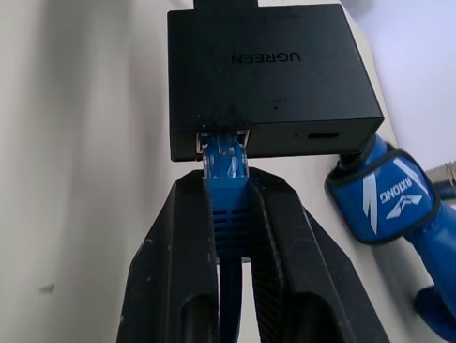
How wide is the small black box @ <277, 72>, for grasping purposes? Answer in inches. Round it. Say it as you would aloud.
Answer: Two inches
